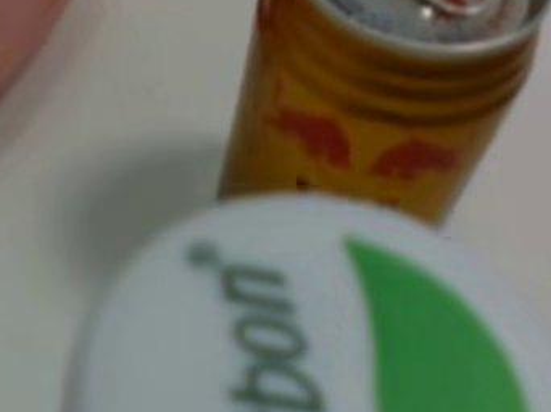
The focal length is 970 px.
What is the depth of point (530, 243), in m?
0.269
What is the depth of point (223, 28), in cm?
30.2
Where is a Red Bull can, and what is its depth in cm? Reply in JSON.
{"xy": [397, 32], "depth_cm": 18.7}
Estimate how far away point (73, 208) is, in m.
0.259
